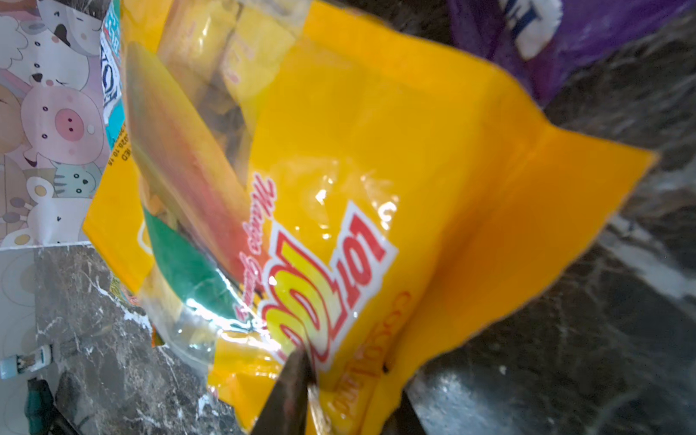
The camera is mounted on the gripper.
**How far apart are the big yellow packet seen at <372, 145> and the spot at <630, 300> in real space, point to point, in mm?**
87

**How far apart are the spot at <49, 349> and the spot at <471, 402> in real space, point to point, in mm?**
634

**How far apart are the spot at <315, 56> and the spot at <56, 98> in real space, point to point, in mm?**
321

**How far apart are the spot at <35, 107> and the spot at <559, 28> in real space, point to point, in mm?**
362

**Is the spot at <49, 349> further away from the camera than the spot at <559, 28>?**
yes

